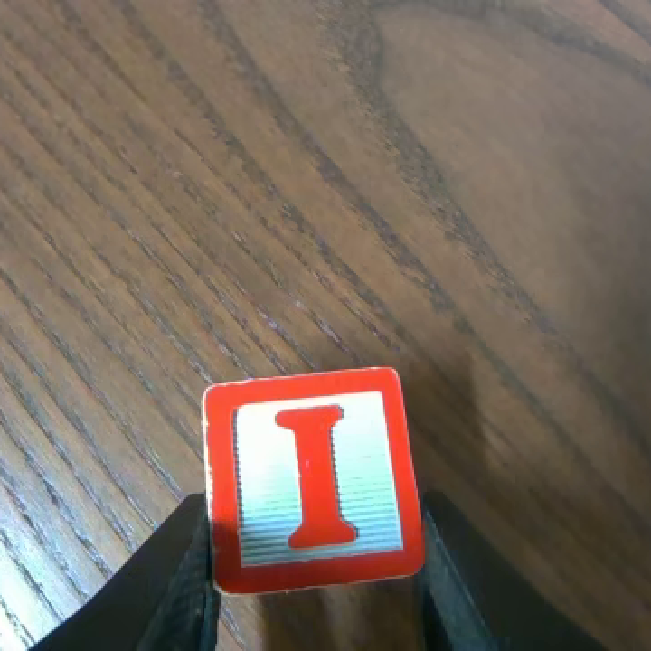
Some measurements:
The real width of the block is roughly 0.03 meters.
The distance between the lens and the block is 0.08 meters.
